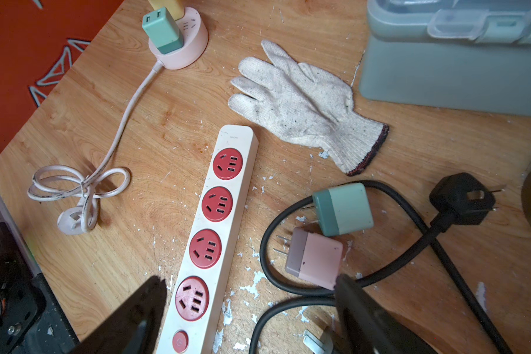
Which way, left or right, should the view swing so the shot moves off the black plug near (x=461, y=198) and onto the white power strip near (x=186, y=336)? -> Left
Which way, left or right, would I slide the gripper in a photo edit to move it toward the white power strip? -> Left
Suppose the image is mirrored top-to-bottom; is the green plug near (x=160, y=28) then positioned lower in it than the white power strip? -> Yes
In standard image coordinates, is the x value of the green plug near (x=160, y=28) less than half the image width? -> Yes
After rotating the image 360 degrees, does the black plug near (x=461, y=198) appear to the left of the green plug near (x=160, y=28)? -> No
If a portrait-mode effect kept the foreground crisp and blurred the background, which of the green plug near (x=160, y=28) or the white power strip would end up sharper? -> The white power strip
